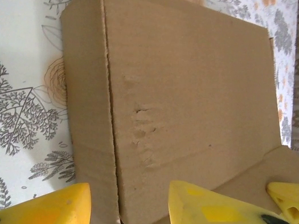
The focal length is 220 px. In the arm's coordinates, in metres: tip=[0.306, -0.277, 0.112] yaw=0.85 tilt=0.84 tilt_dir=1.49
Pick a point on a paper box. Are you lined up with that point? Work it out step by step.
Paper box: at (181, 94)
Going straight down, the gripper lands at: (46, 159)
Error right in the image ≈ 0.082 m
Error up in the image ≈ 0.046 m
Image right, in the arm's axes = (cos(yaw), sin(yaw)) = (cos(0.85), sin(0.85)) = (0.660, 0.751)
Image up, in the arm's axes = (-sin(yaw), cos(yaw)) = (-0.751, 0.660)
Move = error right * image right + error up * image up = 0.082 * (0.660, 0.751) + 0.046 * (-0.751, 0.660) = (0.020, 0.092) m
Goal = tip + move = (0.306, -0.277) + (0.020, 0.092) = (0.326, -0.185) m
Length of the move = sqrt(0.020^2 + 0.092^2) = 0.094 m
Lined up (within 0.02 m)? 0.094 >= 0.02, so no
